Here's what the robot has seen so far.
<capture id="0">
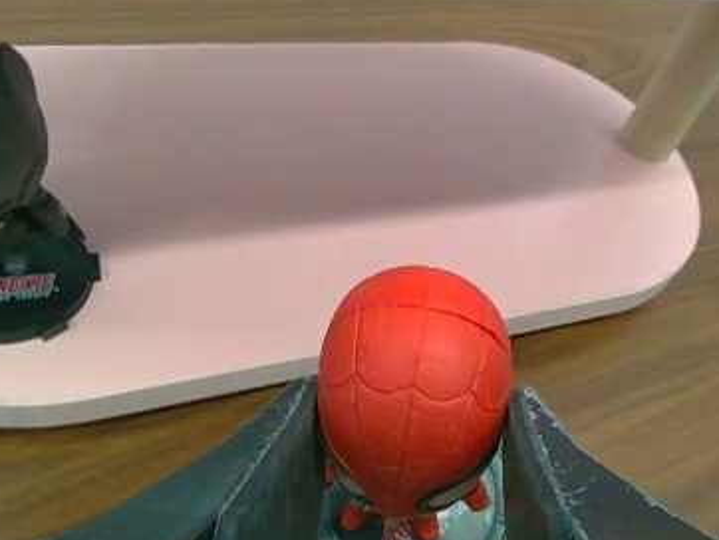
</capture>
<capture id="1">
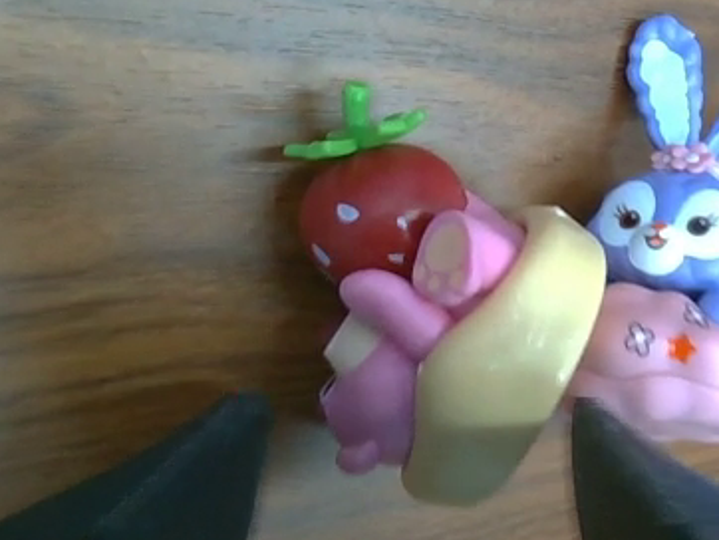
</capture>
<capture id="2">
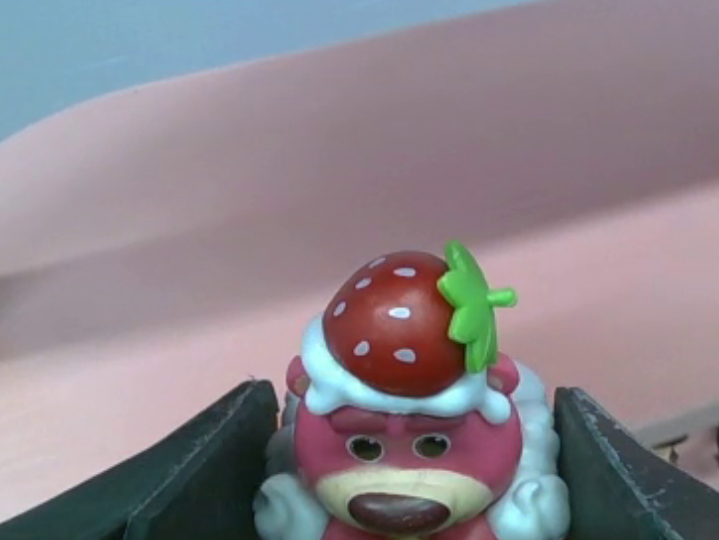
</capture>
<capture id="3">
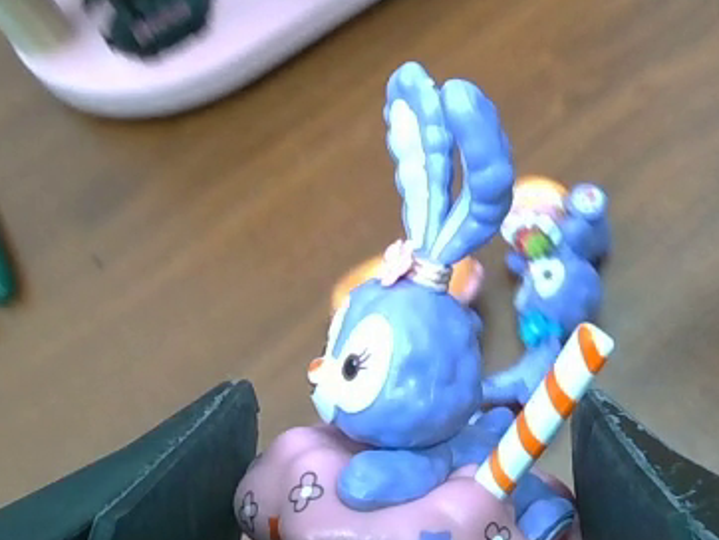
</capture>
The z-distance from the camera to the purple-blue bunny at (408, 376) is 4 inches.
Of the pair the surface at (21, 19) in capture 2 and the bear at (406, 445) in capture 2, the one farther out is the surface at (21, 19) in capture 2.
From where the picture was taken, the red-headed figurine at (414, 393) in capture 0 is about 5 inches away.
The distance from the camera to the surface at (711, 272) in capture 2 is 8 inches.
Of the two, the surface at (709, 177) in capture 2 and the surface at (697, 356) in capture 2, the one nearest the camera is the surface at (697, 356) in capture 2.
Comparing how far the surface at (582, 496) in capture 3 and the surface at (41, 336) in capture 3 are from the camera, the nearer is the surface at (582, 496) in capture 3.
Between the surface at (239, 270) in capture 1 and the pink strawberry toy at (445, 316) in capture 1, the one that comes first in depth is the pink strawberry toy at (445, 316) in capture 1.
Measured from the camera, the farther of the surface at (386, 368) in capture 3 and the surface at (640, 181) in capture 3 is the surface at (640, 181) in capture 3.
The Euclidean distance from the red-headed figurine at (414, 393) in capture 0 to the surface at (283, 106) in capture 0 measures 10 inches.
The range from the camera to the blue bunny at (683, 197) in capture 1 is 6 inches.
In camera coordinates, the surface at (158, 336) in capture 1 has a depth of 6 inches.
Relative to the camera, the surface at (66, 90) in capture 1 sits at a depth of 5 inches.
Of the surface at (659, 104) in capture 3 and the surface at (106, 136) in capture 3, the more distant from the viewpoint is the surface at (106, 136) in capture 3.
